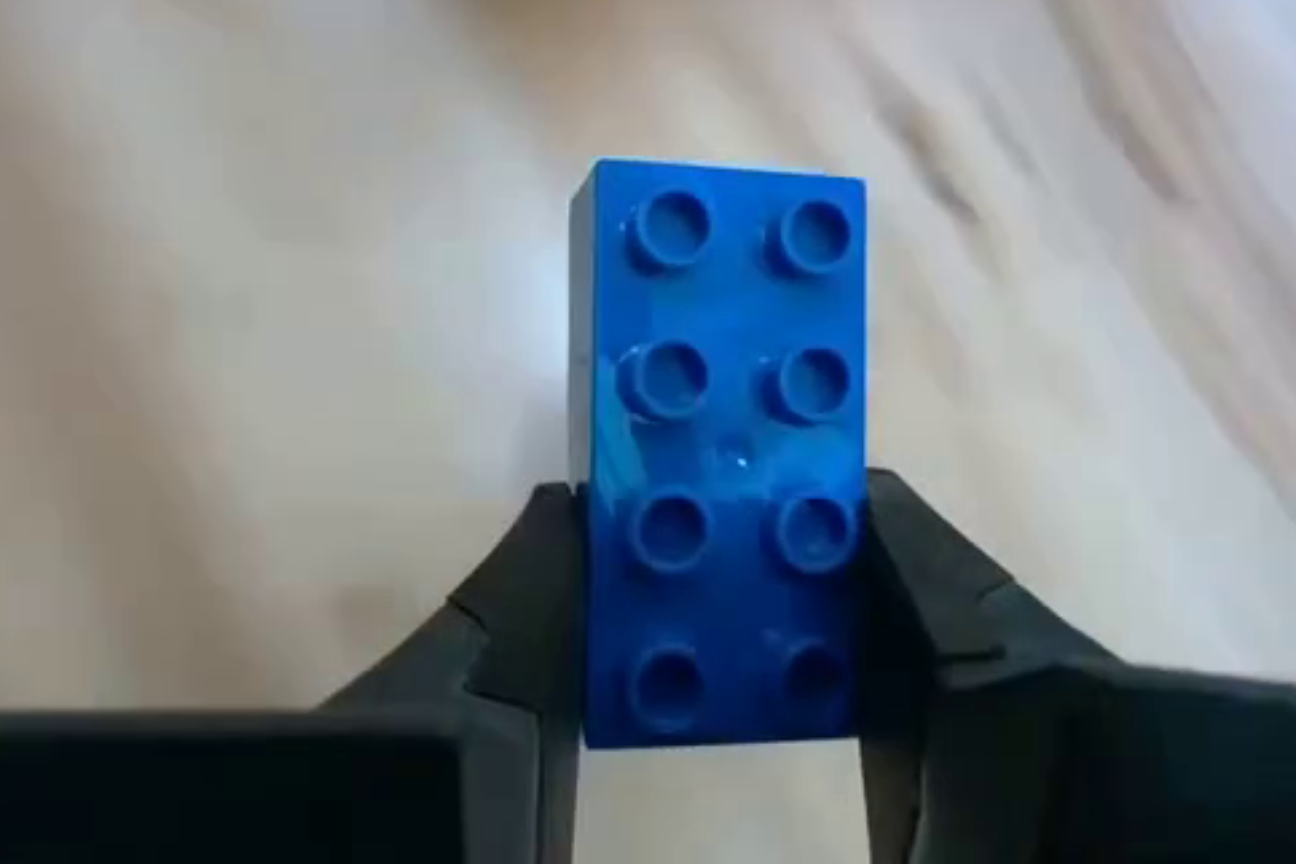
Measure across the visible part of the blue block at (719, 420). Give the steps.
Physical size: about 6.1 cm
Edge pixels: (719, 170), (719, 741)
Apparent size = 741 - 170 = 571 px
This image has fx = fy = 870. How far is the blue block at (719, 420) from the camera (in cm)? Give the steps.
Distance = focal length * physical size / apparent size = 870 * 6.1 / 571 = 9.3 cm
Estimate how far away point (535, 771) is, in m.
0.064
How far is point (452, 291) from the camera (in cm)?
18.6
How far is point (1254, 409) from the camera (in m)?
0.188
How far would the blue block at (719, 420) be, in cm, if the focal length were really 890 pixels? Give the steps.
Distance = focal length * physical size / apparent size = 890 * 6.1 / 571 = 9.5 cm
